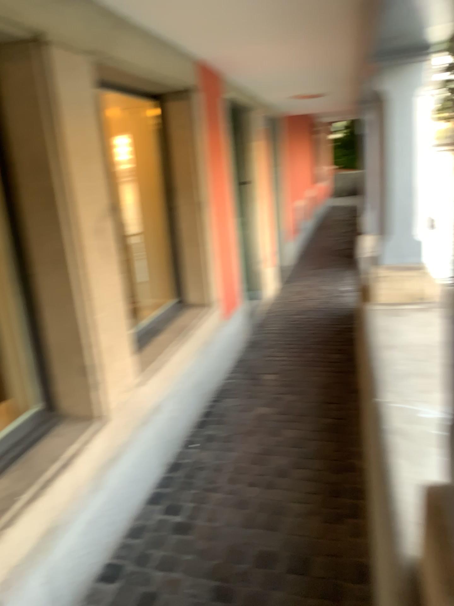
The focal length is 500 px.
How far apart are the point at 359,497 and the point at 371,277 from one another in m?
1.03

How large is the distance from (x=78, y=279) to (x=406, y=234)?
1520mm

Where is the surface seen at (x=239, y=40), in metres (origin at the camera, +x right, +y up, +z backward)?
(0.06, 1.41, -2.70)

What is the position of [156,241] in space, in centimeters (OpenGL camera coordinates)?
(-50, 41, -347)

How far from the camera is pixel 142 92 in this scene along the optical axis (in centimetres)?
270

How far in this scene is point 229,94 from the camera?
14.8 ft

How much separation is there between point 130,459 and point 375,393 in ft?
3.59

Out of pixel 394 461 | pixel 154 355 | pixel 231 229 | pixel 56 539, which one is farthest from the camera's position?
pixel 231 229

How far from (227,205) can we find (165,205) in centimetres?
48

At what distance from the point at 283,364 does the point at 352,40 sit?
2.13 metres

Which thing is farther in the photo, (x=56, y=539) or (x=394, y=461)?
(x=56, y=539)

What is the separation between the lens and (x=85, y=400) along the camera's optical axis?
1973 millimetres

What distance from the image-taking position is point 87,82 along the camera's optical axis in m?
1.85

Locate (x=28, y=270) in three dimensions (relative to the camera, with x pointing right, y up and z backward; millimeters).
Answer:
(-752, 118, -1884)

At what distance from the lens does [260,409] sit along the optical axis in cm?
300

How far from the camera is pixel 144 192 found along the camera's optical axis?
3424mm

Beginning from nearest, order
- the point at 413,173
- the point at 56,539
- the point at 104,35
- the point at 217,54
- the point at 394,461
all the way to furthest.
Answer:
the point at 394,461
the point at 56,539
the point at 104,35
the point at 413,173
the point at 217,54

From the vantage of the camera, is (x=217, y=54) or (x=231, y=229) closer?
(x=217, y=54)

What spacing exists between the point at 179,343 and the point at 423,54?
1826 millimetres

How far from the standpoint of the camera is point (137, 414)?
7.20ft

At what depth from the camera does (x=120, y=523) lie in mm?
2035

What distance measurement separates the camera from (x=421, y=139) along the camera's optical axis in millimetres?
2270

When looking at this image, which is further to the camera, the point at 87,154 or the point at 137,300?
the point at 137,300
